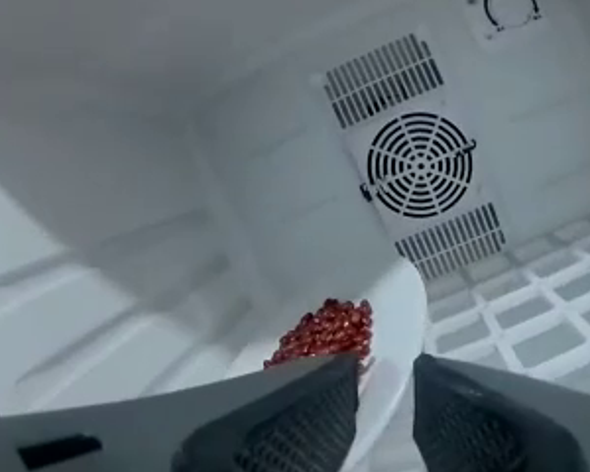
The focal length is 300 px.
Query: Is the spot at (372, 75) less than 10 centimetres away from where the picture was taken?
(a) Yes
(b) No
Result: (b)
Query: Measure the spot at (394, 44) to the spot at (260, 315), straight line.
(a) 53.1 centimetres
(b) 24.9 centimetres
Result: (b)
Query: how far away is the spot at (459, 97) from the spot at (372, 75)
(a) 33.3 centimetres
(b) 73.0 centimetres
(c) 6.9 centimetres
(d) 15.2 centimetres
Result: (c)
